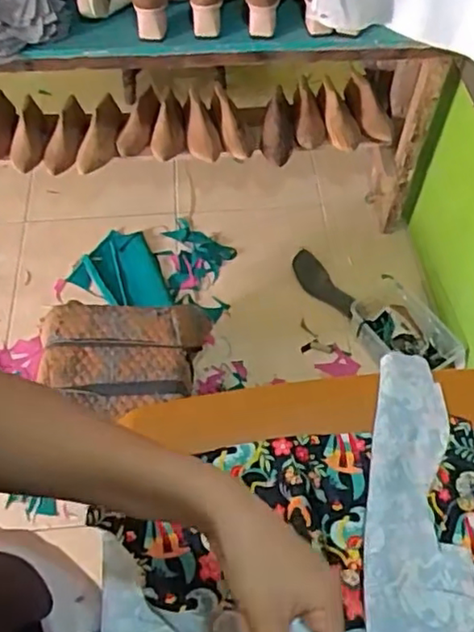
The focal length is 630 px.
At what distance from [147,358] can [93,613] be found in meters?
0.639

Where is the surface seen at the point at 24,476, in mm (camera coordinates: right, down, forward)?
(-133, 99, 408)

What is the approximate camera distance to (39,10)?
109.0cm

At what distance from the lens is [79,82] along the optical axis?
1.858 metres

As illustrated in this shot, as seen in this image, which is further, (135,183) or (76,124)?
(135,183)

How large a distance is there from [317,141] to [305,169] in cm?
28.8

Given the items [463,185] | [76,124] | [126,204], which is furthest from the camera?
[126,204]

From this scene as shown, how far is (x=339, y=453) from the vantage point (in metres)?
0.607

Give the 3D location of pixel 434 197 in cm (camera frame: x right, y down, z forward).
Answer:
(46.4, -27.9, 143.9)

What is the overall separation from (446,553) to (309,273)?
1030 mm

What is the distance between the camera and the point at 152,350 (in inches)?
46.10

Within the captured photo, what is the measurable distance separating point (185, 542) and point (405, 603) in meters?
0.192

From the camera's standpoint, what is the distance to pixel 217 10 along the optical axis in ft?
3.597

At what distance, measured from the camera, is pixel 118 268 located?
62.57 inches

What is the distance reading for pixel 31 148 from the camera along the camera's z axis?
4.808ft

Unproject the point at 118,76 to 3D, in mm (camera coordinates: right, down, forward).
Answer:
(-349, -705, 1821)

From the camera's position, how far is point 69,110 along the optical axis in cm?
148.7

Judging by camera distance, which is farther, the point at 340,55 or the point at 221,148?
the point at 221,148

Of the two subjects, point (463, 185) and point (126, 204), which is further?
point (126, 204)

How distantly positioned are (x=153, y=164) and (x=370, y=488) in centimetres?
131.7

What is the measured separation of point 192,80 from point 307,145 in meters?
0.582

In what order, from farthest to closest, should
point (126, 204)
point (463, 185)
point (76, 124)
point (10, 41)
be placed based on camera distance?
point (126, 204), point (76, 124), point (463, 185), point (10, 41)

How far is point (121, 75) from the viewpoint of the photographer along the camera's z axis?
1.806m
